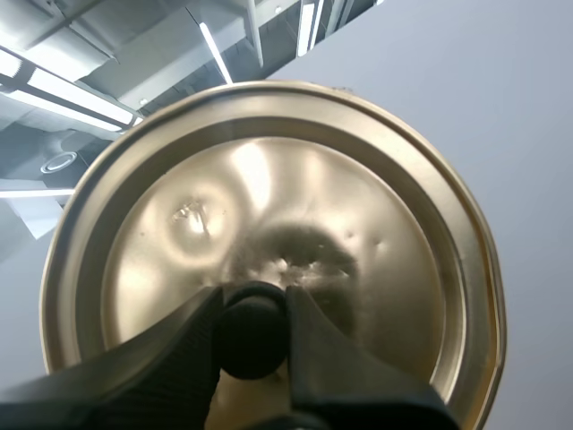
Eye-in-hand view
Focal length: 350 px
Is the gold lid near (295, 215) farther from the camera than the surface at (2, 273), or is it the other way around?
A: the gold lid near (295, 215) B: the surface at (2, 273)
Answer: B: the surface at (2, 273)
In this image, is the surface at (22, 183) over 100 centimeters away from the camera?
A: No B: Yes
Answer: B: Yes
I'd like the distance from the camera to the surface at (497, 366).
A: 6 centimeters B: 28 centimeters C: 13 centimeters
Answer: C: 13 centimeters
